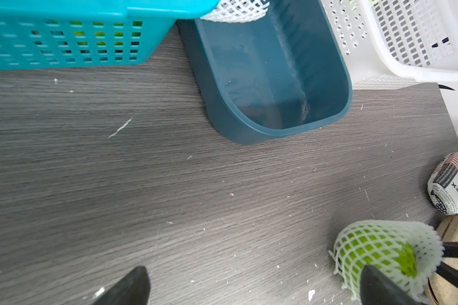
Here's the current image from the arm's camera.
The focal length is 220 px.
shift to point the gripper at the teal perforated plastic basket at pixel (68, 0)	Left: 7.7 cm, up: 10.2 cm.
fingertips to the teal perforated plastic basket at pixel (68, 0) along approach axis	4.7 cm.
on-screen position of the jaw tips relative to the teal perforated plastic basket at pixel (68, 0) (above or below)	Below.
